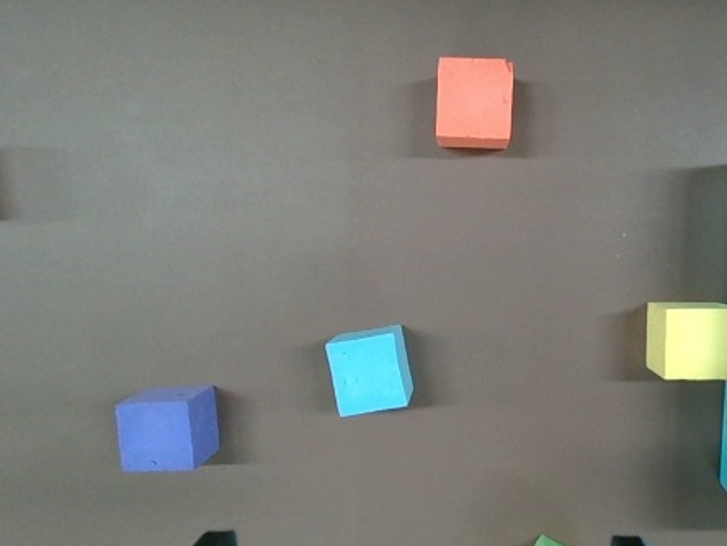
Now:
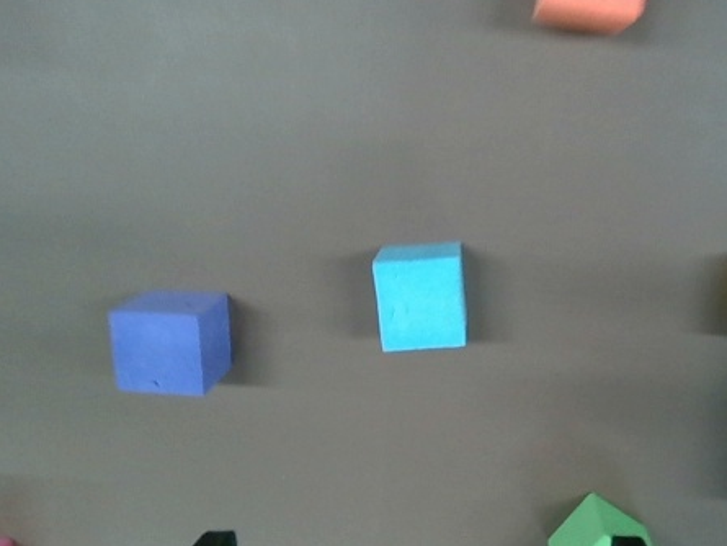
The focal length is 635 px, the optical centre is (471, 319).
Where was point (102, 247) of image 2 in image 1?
[109, 356]
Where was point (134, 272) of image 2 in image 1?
[136, 374]
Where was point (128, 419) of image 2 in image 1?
[132, 503]
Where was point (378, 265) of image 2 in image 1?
[330, 345]
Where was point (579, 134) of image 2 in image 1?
[487, 229]
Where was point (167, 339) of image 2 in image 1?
[162, 423]
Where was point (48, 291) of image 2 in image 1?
[65, 397]
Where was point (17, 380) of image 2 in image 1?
[37, 477]
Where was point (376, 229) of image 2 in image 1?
[332, 320]
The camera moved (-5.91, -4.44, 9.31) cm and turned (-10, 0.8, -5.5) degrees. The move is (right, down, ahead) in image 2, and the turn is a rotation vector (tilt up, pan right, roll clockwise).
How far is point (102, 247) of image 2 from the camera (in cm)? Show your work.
In image 1: (109, 356)
Lens distortion: small
Corrected for the turn = (109, 356) rotated by (10, -0.8, 5.5) degrees = (97, 209)
Disparity in y = 209 − 247 = -38 px
Pixels from centre = 209 − 319 = -110 px
Depth = (focal length × move down − pixels from centre × move ahead) ÷ disparity = (635 × (-4.44) − (-110) × 9.31) ÷ (-38) = (-2819.4 − (-1024.1)) ÷ (-38) = -1795.3 ÷ (-38) = 47.2 cm
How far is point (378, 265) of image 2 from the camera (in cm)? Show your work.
In image 1: (330, 345)
Lens distortion: small
Corrected for the turn = (330, 345) rotated by (10, -0.8, 5.5) degrees = (323, 219)
Disparity in x = 323 − 378 = -55 px
Pixels from centre = 323 − 471 = -148 px
Depth = (focal length × move right − pixels from centre × move ahead) ÷ disparity = (635 × (-5.91) − (-148) × 9.31) ÷ (-55) = (-3752.85 − (-1377.88)) ÷ (-55) = -2374.97 ÷ (-55) = 43.2 cm
